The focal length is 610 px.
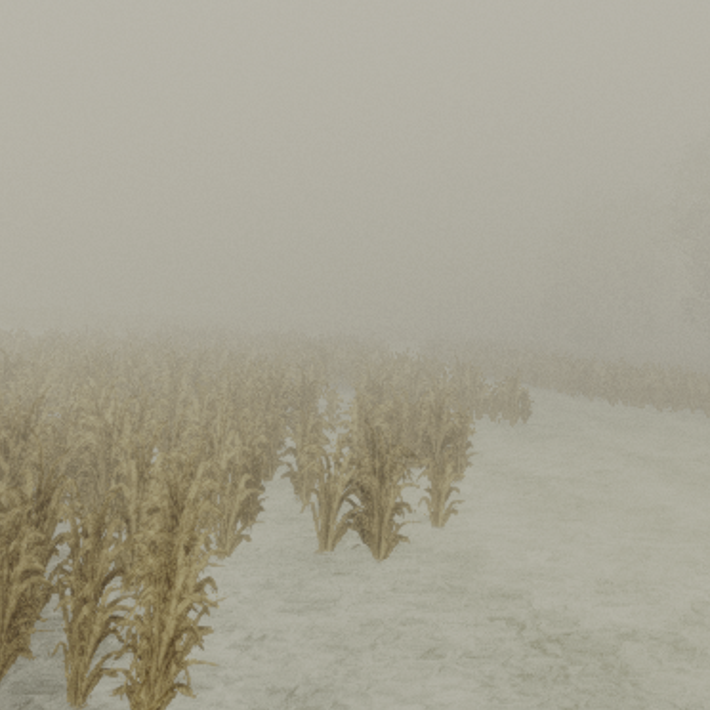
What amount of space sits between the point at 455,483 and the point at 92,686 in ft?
29.6

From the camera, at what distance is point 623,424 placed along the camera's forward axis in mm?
22950

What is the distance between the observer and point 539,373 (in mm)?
31979

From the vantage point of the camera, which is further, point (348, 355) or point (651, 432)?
point (348, 355)

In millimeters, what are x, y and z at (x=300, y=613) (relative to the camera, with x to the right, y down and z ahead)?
(-634, 3057, 8006)

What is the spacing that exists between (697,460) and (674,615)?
10.6 m

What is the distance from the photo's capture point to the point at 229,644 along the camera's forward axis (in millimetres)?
7233

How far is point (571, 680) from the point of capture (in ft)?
23.1

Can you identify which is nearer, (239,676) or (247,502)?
(239,676)

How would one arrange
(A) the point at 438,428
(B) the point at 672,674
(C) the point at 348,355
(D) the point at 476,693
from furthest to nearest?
1. (C) the point at 348,355
2. (A) the point at 438,428
3. (B) the point at 672,674
4. (D) the point at 476,693

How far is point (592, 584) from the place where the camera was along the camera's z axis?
944 centimetres

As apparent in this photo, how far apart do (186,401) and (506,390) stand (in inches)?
467

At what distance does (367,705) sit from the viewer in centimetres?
641

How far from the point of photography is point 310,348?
28363mm

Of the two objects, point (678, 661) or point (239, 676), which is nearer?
point (239, 676)

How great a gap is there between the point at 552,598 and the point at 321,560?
3295 millimetres

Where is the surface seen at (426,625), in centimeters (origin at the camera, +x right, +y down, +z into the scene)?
(90, 321, 798)

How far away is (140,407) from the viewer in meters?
11.4

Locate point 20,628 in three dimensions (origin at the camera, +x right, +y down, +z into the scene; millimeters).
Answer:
(-3272, 2617, 6628)

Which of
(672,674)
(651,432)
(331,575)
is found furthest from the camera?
(651,432)

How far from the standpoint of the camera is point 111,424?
10.4 metres

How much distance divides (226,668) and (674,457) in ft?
50.8
